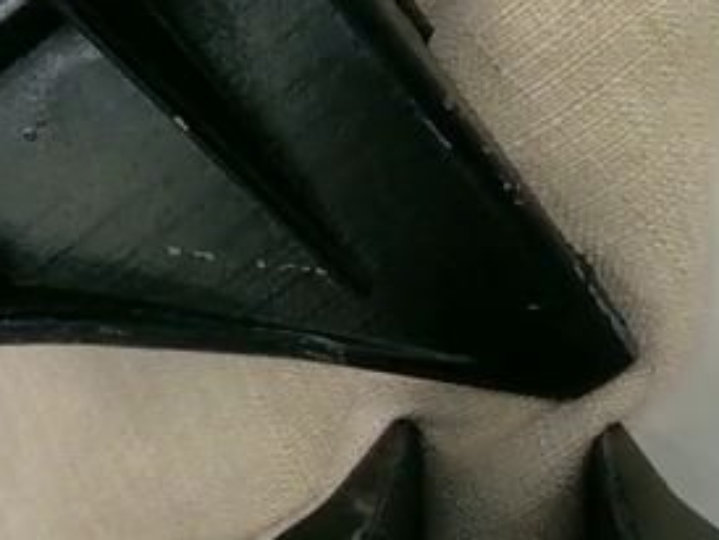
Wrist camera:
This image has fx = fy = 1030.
Input: Point (405, 116) is how far from the camera?
Output: The camera is 0.113 metres from point (405, 116).
Input: Work out which of point (570, 491) and point (56, 184) is closer to the camera.
Output: That's point (56, 184).
Input: For point (174, 496) and point (14, 260), which is farther from the camera?
Output: Point (174, 496) is further away.
Input: So how far is point (14, 260) from point (625, 389)?
Output: Around 0.082 metres.
